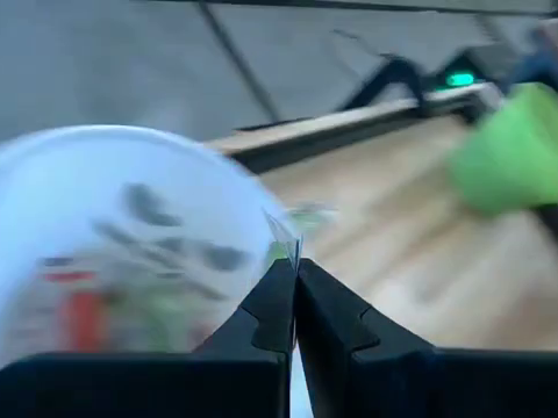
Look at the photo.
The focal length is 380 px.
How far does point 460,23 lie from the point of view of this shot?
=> approx. 3697 millimetres
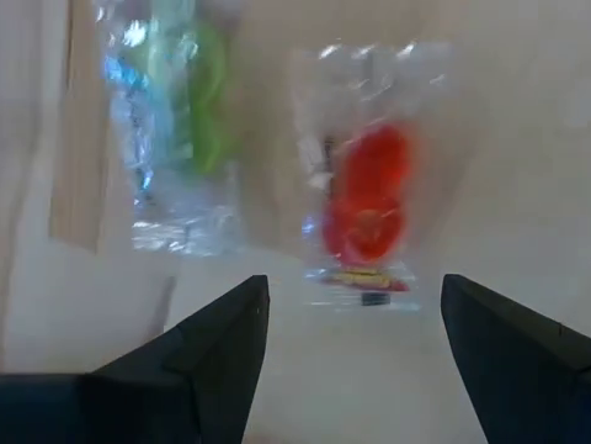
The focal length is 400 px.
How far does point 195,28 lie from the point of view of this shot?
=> approx. 109 millimetres
